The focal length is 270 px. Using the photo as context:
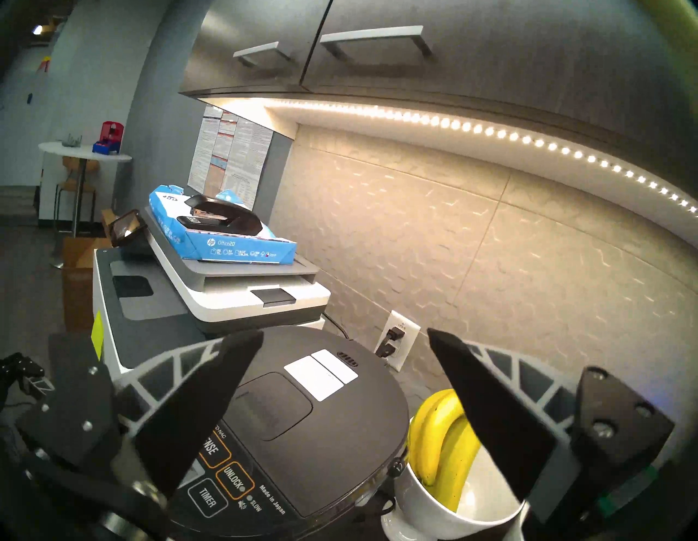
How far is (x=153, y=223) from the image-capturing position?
50.2 centimetres

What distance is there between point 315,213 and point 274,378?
56.3cm

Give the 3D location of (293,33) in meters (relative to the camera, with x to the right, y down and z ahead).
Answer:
(-0.063, -0.281, 0.283)

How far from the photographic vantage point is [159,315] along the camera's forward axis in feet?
1.36

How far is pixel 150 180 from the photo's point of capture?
1.81 m

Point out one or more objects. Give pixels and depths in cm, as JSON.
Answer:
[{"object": "lid", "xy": [313, 415], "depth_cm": 21.6}, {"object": "button", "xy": [211, 449], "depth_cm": 16.1}]

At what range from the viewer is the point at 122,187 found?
2483mm

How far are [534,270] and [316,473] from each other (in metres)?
0.46

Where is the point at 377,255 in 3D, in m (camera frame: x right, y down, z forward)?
(0.076, -0.023, 0.623)

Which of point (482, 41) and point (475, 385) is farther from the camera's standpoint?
point (482, 41)

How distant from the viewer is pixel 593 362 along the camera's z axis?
366 millimetres

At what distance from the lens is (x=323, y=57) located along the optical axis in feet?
0.83

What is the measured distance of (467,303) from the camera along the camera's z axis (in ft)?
1.65

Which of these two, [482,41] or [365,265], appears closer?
[482,41]

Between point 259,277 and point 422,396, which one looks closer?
point 259,277

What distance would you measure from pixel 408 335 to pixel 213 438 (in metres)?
0.47

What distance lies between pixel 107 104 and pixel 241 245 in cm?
365.6

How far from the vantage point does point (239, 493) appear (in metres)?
0.14
